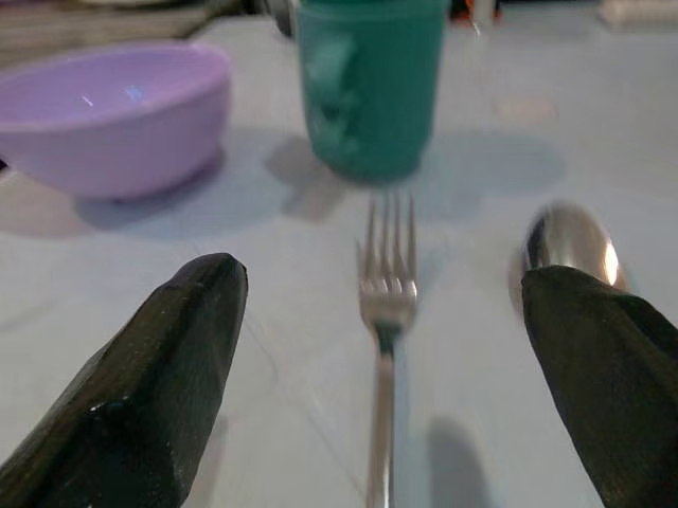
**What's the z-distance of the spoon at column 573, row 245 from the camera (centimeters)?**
approximately 17.2 cm

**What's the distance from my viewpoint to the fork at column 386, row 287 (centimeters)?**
approximately 18.7 cm

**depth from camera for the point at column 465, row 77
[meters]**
approximately 0.387 m

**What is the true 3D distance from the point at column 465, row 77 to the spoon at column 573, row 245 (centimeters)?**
approximately 26.3 cm

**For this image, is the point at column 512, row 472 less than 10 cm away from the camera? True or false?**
false

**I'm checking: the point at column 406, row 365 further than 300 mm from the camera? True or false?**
false

